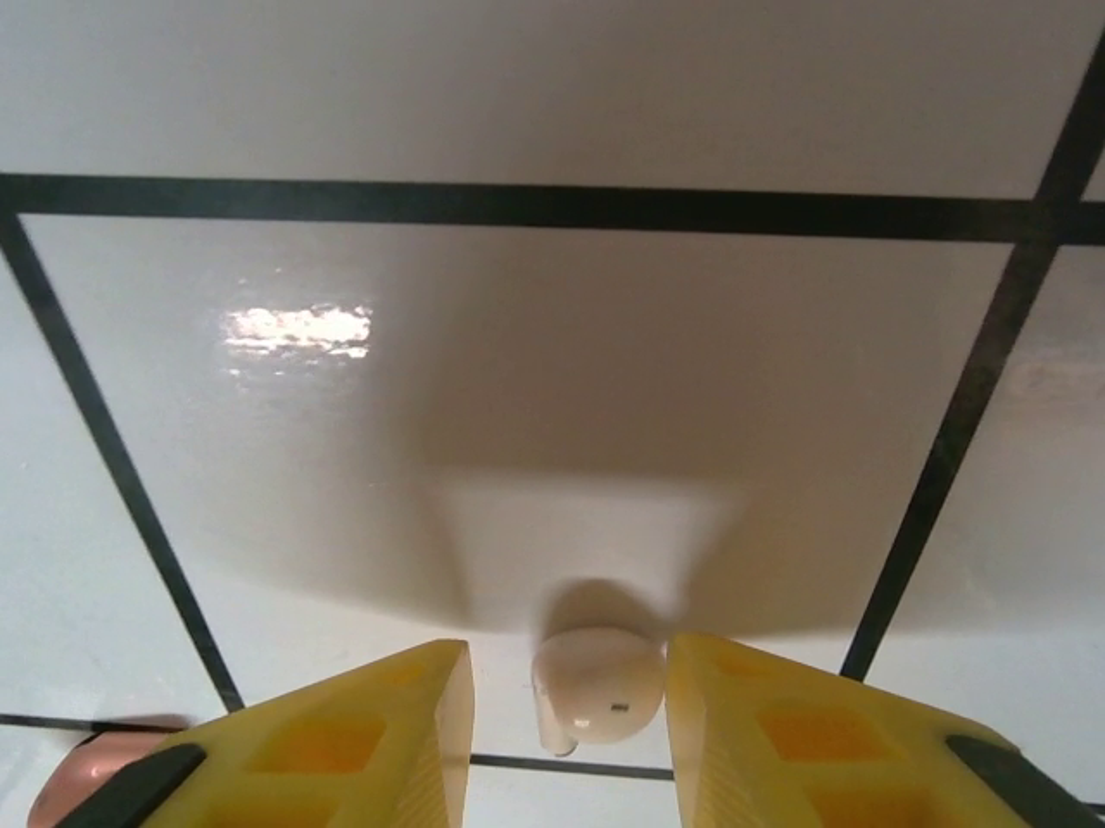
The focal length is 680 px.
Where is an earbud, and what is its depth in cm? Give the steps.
Position in the image: (596, 673)
Edges: (593, 629), (606, 742)
Span in pixels = sqrt((606 - 593)**2 + (742 - 629)**2) = 114 px
Physical span ~ 1.5 cm
Distance from the camera = focal length * physical span / span in pixels = 680 * 1.5 / 114 = 8.9 cm
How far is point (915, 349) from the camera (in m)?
0.068
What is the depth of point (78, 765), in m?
0.123
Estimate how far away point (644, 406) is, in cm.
7.5
